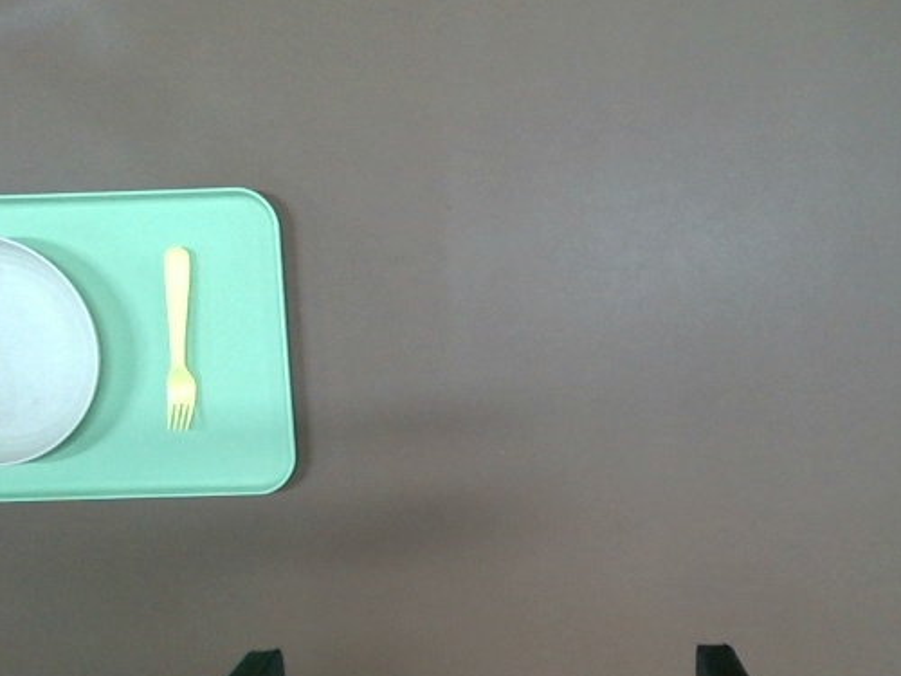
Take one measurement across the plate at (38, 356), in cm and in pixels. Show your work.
True span ≈ 18.5 cm
Edges: (28, 249), (28, 460)
Span in the image = 460 − 249 = 211 px
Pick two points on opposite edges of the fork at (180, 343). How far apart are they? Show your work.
True span ≈ 15.9 cm
Edges: (179, 247), (182, 429)
Span in the image = √((182 − 179)² + (429 − 247)²) = 182 px
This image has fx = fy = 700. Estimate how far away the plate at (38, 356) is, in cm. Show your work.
Depth = focal length × true span / span in the image = 700 × 18.5 / 211 = 61.4 cm
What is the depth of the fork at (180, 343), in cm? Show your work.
Depth = focal length × true span / span in the image = 700 × 15.9 / 182 = 61.2 cm
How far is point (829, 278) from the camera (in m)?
0.600
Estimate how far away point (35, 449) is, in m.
0.614
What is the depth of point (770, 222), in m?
0.595
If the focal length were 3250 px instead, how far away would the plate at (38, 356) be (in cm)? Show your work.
Depth = focal length × true span / span in the image = 3250 × 18.5 / 211 = 285.0 cm
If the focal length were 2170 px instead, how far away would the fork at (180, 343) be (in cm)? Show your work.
Depth = focal length × true span / span in the image = 2170 × 15.9 / 182 = 189.6 cm
